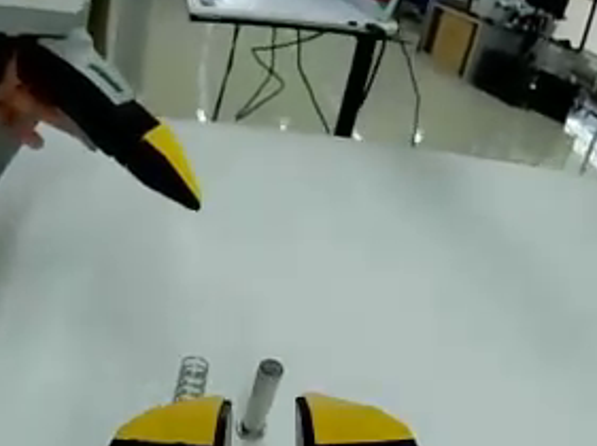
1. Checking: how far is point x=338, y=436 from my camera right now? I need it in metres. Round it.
0.09m
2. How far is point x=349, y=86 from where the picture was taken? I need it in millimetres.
804mm
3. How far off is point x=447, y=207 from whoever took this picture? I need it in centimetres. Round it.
49cm
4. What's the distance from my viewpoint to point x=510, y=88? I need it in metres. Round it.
4.68m
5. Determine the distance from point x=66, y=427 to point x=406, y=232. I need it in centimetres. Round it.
33cm
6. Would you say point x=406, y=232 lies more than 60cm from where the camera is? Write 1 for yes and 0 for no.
0
